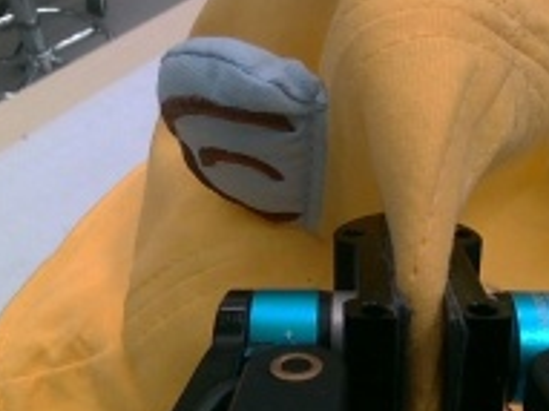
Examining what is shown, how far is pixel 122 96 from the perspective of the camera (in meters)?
0.490

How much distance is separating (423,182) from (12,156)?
0.402m

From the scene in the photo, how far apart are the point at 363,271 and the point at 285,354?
0.025m

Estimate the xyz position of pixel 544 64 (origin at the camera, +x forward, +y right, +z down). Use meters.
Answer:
(0.159, 0.071, -0.037)

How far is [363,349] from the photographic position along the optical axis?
0.080 metres

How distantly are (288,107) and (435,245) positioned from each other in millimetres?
49

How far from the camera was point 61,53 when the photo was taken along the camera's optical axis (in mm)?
1552

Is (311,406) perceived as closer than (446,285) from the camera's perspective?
Yes

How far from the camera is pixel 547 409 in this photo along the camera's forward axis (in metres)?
0.063

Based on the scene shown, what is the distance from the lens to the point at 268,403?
0.208 ft

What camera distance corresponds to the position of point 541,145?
16.8 centimetres

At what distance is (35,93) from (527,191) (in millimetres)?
446

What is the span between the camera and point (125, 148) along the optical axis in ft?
1.479

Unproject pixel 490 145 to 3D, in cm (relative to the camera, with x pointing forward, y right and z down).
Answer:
(13.9, 4.9, -1.4)

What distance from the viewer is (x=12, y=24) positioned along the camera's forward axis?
1.518 metres

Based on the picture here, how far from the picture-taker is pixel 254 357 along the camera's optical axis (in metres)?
0.072

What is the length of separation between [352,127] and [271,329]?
61 millimetres

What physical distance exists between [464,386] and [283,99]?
0.230 ft

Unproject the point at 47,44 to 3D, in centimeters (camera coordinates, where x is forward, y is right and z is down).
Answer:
(147.8, -50.3, -35.8)
